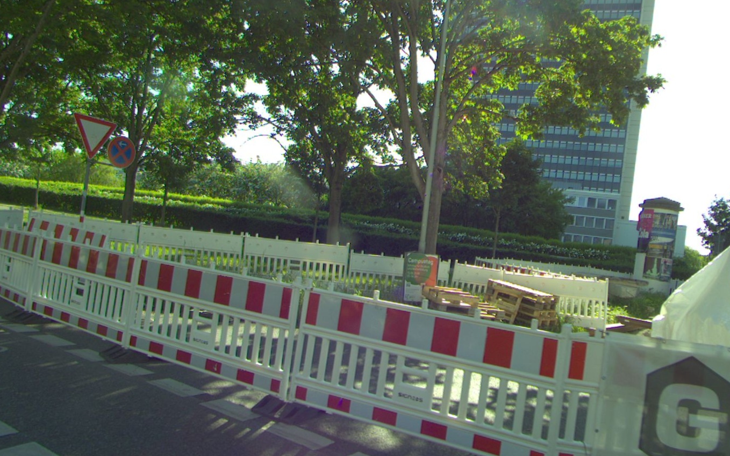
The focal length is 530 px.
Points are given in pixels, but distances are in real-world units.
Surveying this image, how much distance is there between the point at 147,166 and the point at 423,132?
2016 centimetres

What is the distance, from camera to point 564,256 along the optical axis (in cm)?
3396

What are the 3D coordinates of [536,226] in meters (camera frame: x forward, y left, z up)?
(43.86, -14.47, 0.07)

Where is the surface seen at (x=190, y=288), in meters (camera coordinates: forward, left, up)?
(5.11, 1.64, -0.55)

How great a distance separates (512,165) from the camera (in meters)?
24.9

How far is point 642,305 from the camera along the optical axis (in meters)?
15.7

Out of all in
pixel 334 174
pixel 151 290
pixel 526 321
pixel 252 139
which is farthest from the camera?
pixel 252 139

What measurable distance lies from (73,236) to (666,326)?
12383 mm

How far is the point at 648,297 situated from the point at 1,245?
17787 millimetres

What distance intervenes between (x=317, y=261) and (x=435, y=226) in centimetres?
387

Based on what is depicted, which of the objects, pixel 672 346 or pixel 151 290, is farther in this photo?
pixel 672 346

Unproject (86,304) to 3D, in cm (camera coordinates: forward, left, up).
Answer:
(889, 449, -120)

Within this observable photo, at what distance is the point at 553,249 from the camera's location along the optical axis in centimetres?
3410

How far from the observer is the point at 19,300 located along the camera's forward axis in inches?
279

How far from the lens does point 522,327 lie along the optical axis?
9.80m

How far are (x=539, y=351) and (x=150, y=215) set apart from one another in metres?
34.0

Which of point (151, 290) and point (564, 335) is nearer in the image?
point (151, 290)

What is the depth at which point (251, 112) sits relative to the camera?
19.3 metres

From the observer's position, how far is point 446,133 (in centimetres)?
1335

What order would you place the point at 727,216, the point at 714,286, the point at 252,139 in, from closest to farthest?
1. the point at 714,286
2. the point at 252,139
3. the point at 727,216

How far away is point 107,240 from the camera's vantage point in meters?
9.65

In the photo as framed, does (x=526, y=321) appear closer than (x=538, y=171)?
Yes

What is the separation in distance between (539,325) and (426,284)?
2.26 metres
